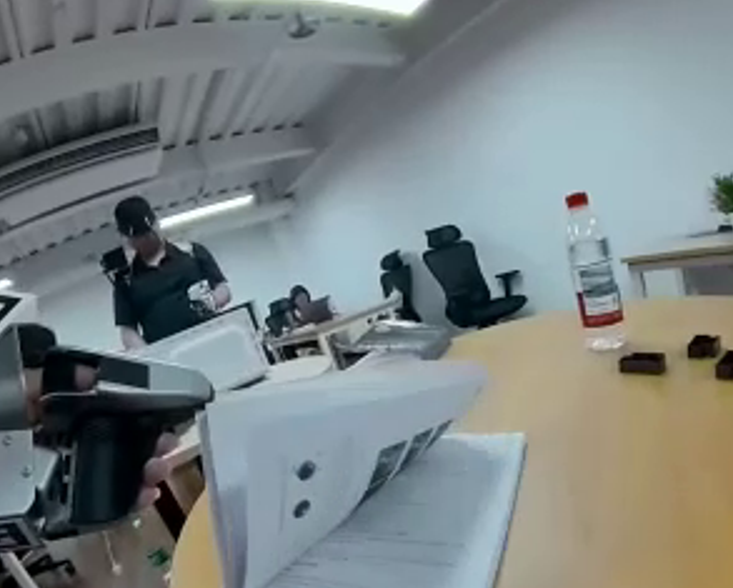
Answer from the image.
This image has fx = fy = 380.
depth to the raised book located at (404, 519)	24.4 cm.
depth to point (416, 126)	350.1 cm.
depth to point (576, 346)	59.5 cm.
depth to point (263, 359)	126.4 cm.
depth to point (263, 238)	549.6 cm.
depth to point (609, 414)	34.2 cm.
